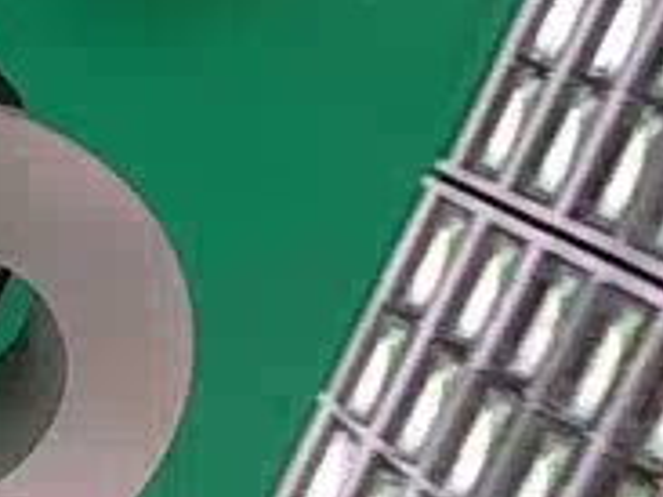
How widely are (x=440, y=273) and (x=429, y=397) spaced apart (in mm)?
76

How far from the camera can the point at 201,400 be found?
467mm

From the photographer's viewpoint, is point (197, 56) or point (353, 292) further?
point (353, 292)

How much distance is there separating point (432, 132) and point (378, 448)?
203 mm

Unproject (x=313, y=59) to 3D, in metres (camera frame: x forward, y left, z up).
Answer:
(0.412, 0.010, 0.101)

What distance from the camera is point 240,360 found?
1.553 feet

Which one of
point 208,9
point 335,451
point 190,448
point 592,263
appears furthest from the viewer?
point 335,451

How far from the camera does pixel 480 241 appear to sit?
482 millimetres

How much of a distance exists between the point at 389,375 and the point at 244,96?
0.208 meters

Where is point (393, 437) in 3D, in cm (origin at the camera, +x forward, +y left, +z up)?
(49.3, -3.8, -11.6)

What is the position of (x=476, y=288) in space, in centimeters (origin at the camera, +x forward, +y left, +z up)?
(47.5, -8.7, -2.4)

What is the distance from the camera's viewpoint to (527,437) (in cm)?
43.4

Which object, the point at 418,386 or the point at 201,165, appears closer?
the point at 201,165

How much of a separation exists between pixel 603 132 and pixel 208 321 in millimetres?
250

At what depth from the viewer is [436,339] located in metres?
0.485

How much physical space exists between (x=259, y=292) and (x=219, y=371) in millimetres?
53

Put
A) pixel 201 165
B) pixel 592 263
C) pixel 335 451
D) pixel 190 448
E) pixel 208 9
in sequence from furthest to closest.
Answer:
1. pixel 335 451
2. pixel 190 448
3. pixel 592 263
4. pixel 201 165
5. pixel 208 9

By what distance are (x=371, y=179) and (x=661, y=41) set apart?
0.185 meters

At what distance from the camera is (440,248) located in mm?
499

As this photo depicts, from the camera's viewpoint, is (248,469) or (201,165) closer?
(201,165)

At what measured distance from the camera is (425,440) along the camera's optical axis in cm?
47.8

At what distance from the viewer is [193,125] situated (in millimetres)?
381

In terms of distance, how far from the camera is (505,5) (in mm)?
496
